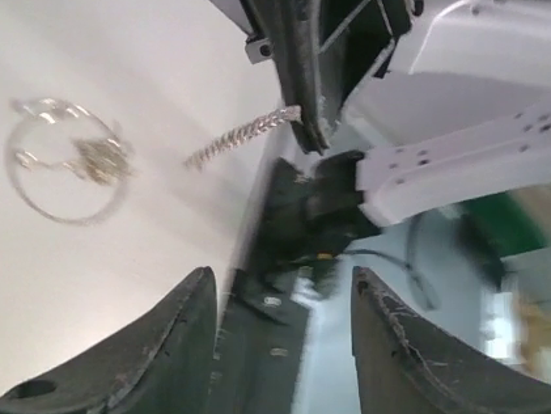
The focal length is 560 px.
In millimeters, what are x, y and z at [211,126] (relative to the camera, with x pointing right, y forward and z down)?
(-73, 648, -92)

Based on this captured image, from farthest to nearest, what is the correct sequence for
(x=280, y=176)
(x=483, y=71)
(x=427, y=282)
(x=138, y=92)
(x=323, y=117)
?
(x=427, y=282), (x=280, y=176), (x=138, y=92), (x=483, y=71), (x=323, y=117)

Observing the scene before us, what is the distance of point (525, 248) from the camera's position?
1.033 meters

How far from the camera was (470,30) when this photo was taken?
343 millimetres

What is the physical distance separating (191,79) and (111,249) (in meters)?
0.237

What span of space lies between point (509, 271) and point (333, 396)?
0.627 meters

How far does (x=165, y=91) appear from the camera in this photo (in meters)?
0.616

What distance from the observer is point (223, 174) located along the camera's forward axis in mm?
637

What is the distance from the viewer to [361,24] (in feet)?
0.775

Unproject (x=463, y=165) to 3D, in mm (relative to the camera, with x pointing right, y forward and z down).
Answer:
(163, 482, -36)

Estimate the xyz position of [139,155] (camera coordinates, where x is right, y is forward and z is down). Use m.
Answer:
(-0.135, 0.565, -0.051)

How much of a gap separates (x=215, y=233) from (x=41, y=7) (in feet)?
0.911

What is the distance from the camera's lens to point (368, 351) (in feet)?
0.358

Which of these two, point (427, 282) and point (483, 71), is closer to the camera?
point (483, 71)

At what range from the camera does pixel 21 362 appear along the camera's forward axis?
42.7 centimetres

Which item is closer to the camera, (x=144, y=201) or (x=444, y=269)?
(x=144, y=201)

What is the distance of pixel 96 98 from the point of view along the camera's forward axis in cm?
54.9

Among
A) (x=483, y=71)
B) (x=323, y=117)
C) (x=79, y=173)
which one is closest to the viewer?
(x=323, y=117)

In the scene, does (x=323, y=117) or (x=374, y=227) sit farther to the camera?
(x=374, y=227)

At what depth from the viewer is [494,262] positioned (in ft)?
3.353

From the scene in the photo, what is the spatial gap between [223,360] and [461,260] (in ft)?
1.810

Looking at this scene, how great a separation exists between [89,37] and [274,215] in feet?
0.876

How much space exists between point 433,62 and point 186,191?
31.5cm
